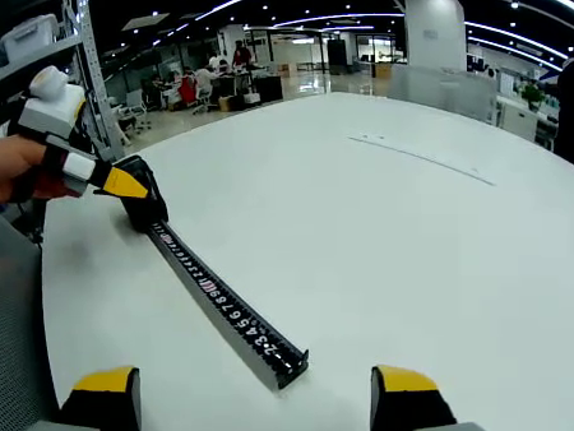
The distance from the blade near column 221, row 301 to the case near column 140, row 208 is 6.8 inches.
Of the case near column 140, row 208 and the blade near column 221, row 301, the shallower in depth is the blade.
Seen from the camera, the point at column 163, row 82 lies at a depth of 200.5 inches.
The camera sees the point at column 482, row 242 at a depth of 9.4 inches.
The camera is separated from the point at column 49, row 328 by 6.7 inches.
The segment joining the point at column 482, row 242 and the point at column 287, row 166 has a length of 11.7 inches.
